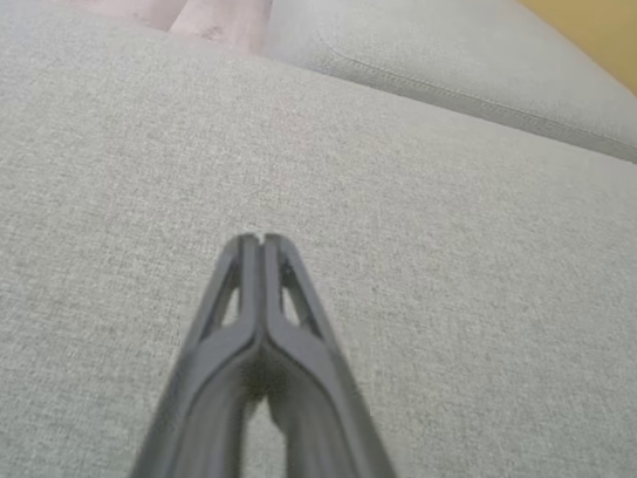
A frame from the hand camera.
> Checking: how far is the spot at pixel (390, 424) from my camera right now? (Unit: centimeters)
20.2 cm
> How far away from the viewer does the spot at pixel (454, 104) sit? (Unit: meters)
0.691 m
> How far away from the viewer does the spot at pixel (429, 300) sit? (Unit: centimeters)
25.5 cm
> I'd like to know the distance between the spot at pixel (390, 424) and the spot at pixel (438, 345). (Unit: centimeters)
4.7 cm
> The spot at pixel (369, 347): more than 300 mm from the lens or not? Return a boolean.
false
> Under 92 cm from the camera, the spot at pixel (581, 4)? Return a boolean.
false
